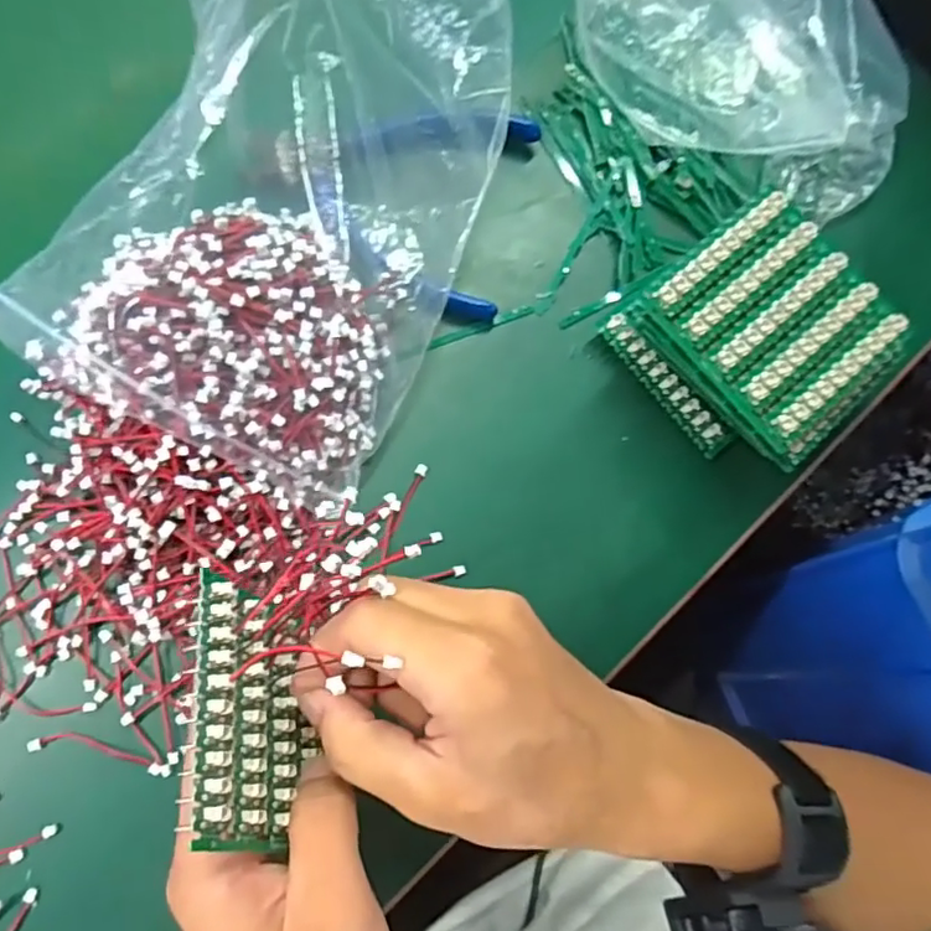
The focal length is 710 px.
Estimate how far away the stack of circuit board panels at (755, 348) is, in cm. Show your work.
Edge pixels: (658, 271), (828, 441)
True span ≈ 10.8 cm
Span in the image = sqrt((828 - 658)^2 + (441 - 271)^2) = 240 px
Depth = focal length * true span / span in the image = 710 * 10.8 / 240 = 32.0 cm
